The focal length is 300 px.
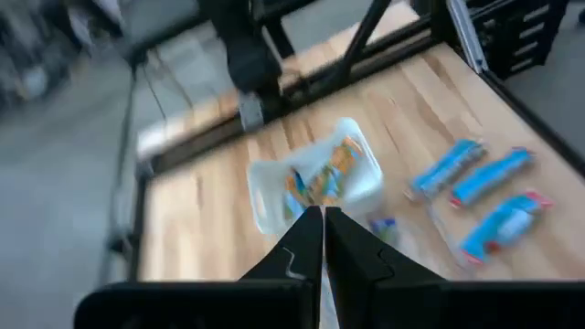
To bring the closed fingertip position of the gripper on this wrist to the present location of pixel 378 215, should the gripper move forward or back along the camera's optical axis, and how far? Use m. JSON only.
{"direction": "forward", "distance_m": 0.343}

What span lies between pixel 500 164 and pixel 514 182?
0.033m

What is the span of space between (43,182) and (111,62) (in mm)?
1500

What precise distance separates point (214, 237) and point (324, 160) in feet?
0.815

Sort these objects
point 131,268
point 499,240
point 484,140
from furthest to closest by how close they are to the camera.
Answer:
point 131,268 > point 484,140 > point 499,240

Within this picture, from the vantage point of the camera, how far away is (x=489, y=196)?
1.338ft

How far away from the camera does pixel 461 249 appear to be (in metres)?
0.369

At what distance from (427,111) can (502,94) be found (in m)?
0.115

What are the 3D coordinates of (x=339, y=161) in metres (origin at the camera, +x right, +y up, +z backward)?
(0.072, 0.010, -0.479)

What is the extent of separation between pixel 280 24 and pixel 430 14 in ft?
1.340

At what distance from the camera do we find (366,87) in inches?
23.44

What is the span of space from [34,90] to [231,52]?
13.905ft

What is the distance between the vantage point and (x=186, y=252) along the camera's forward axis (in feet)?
1.827

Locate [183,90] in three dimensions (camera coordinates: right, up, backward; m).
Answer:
(-0.930, 0.644, -2.456)

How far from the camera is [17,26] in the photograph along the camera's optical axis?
3232 millimetres

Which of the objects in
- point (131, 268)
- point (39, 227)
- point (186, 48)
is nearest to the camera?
point (131, 268)

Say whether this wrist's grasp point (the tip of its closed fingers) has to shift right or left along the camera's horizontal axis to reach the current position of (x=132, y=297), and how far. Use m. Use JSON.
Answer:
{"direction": "left", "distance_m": 0.029}

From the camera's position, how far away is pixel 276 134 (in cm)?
62.3

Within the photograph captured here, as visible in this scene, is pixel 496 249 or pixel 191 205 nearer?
pixel 496 249

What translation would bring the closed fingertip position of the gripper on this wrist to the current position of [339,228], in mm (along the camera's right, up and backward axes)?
(3, 2, 25)

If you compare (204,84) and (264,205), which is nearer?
(264,205)

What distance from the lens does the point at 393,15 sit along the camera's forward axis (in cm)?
66.5

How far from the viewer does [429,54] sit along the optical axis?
577 millimetres

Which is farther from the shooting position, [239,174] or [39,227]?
[39,227]

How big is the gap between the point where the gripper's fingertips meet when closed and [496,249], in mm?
370

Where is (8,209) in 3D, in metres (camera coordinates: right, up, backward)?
(-2.496, -0.369, -2.556)

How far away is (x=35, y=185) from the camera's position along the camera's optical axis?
2592 mm
